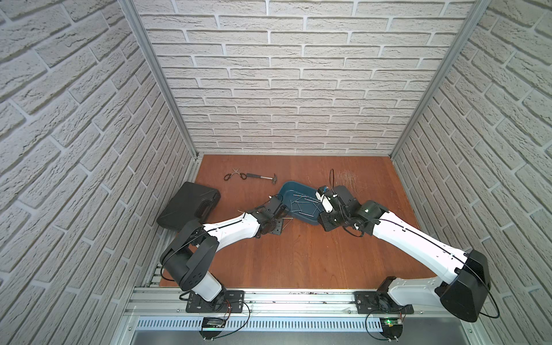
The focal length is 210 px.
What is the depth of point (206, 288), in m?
0.578
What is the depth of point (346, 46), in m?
0.820
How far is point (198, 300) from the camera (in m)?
0.754
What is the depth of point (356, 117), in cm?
108.4
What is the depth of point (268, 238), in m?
0.917
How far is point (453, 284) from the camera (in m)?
0.412
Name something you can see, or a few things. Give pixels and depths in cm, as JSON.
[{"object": "teal plastic storage box", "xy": [303, 202], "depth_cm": 102.2}, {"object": "aluminium front rail", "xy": [262, 311], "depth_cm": 74.8}, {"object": "black plastic tool case", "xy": [191, 199], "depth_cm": 96.5}, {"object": "black-handled scissors", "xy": [227, 177], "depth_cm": 112.0}, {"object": "small black-handled hammer", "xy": [274, 179], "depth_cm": 110.3}]
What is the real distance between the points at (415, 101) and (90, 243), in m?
1.367
